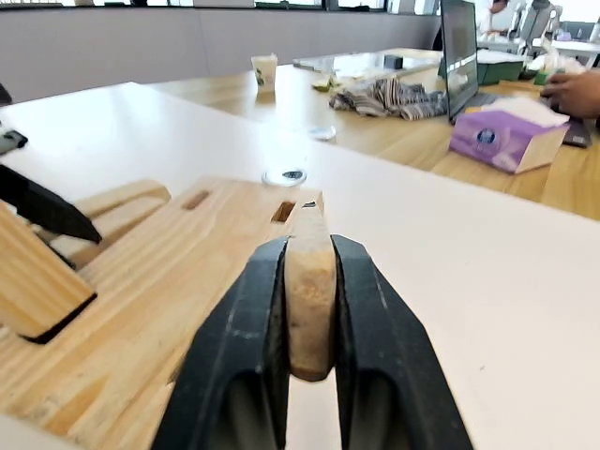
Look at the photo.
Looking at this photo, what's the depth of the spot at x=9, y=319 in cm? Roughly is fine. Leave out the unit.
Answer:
15
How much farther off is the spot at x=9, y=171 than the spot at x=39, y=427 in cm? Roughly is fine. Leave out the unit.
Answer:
5
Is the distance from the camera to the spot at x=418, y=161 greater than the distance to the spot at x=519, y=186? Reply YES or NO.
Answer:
YES
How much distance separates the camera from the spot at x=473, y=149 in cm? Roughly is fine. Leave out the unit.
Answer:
43
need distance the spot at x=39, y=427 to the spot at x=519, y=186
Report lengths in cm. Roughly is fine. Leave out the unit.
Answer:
50
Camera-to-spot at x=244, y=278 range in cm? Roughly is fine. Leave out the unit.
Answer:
7
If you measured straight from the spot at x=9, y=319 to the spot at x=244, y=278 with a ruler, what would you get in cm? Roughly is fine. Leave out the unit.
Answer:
16
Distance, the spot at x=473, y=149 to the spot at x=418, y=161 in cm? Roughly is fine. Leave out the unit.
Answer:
8
